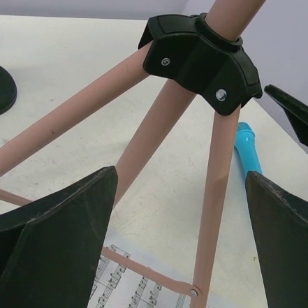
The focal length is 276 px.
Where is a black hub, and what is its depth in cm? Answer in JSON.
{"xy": [201, 56], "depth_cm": 12.8}
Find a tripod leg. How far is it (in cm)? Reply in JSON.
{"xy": [216, 196], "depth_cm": 16.4}
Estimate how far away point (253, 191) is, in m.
0.131
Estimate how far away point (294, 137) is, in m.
0.795
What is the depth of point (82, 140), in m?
0.401
